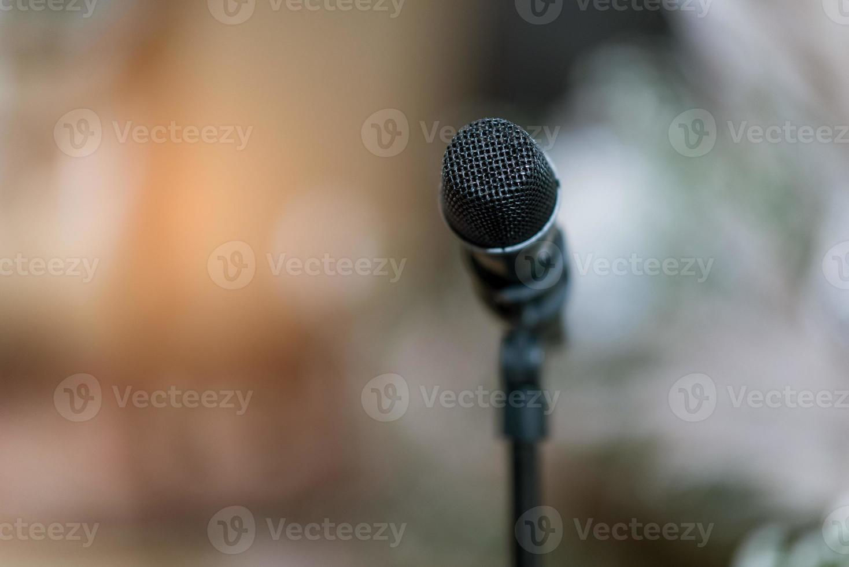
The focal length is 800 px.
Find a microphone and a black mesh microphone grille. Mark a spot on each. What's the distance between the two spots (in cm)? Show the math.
Microphone: at (508, 221), depth ≈ 32.8 cm
Black mesh microphone grille: at (497, 184), depth ≈ 32.3 cm
Offset in the image plane ≈ 1.6 cm
Depth offset = 32.8 - 32.3 = 0.5 cm
Total distance = √(offset in the image plane² + depth offset²) = √(1.6² + 0.5²) = 1.7 cm
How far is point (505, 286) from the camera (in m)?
0.362
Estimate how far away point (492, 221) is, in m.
0.328
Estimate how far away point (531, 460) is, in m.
0.395
